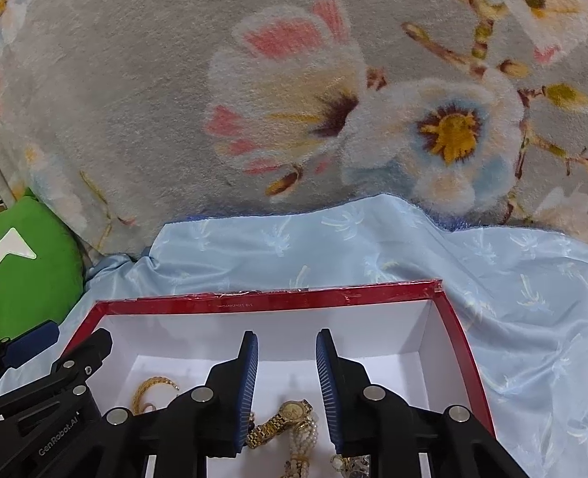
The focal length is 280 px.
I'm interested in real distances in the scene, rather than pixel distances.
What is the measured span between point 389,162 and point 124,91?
313mm

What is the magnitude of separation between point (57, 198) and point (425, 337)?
1.854 ft

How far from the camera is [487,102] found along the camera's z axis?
20.9cm

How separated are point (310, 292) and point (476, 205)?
0.246m

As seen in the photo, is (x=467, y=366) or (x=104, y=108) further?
(x=104, y=108)

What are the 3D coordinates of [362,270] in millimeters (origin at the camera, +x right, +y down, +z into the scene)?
(70, 31, 281)

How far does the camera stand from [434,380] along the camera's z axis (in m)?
0.185

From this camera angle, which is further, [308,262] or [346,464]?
[308,262]

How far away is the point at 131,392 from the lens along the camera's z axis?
237 millimetres

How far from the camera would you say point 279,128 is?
11.01 inches

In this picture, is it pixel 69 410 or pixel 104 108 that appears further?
pixel 104 108

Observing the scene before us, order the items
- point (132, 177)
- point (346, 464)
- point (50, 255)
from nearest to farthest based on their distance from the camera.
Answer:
point (346, 464) < point (132, 177) < point (50, 255)

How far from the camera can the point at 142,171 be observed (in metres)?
0.335

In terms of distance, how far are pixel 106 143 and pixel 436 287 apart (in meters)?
0.407

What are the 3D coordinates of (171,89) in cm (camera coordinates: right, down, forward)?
(-12.8, -16.4, 25.4)

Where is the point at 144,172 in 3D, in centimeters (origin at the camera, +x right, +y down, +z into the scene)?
(-19.8, -9.4, 33.6)

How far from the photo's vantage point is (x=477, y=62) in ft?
0.602

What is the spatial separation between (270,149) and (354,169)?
94 millimetres

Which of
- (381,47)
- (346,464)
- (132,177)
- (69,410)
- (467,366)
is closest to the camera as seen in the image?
(69,410)

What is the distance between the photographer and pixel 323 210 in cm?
33.7

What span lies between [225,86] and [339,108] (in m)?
0.113

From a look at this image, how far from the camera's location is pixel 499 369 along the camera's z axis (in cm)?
18.4

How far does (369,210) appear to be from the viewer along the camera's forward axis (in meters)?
0.300
